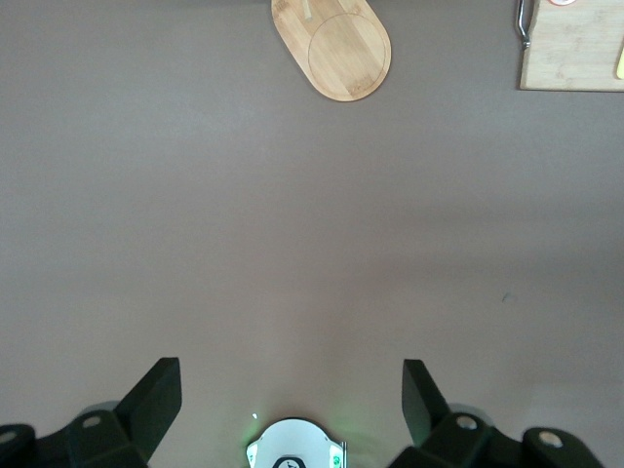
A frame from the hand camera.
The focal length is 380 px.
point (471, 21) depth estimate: 58.0 cm
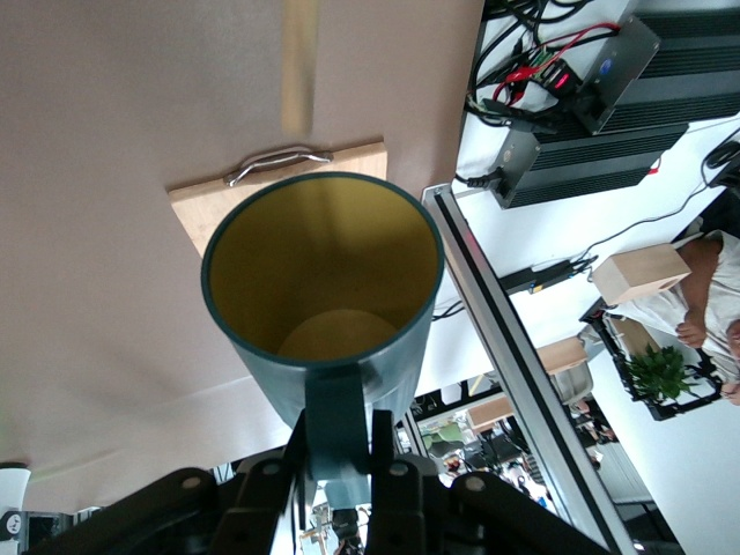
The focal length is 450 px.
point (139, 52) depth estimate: 33.9 cm
